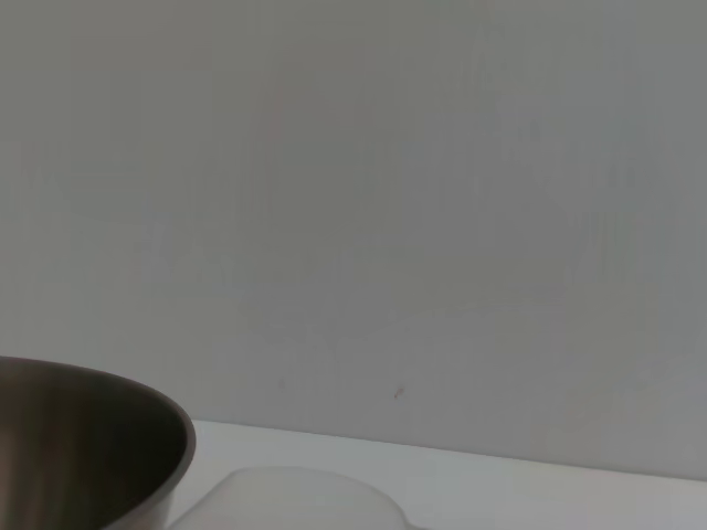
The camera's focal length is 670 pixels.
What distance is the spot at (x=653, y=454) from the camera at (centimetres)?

46.0

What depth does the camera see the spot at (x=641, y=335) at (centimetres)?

44.8

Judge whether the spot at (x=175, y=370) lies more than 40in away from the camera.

no

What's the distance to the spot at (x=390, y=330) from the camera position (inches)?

18.6

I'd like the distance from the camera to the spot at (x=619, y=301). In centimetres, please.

44.6

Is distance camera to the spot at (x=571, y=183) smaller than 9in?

no

